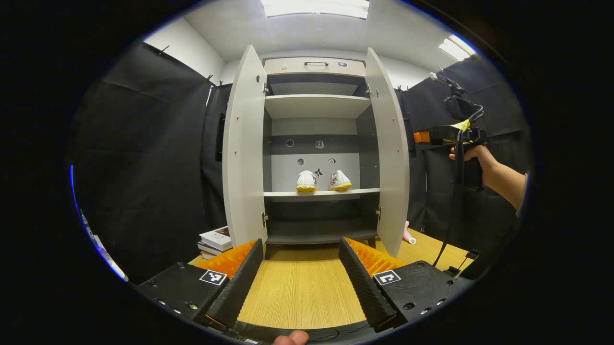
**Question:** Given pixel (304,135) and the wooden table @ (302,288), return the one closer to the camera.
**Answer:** The wooden table @ (302,288)

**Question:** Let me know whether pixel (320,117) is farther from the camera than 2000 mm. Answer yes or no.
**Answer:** No

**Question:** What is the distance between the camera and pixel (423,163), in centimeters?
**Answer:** 94.3 cm

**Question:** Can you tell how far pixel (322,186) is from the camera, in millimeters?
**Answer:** 826 mm

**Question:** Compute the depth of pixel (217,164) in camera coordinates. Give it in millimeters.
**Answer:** 911 mm

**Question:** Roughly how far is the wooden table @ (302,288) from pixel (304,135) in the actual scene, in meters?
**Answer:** 0.802 m

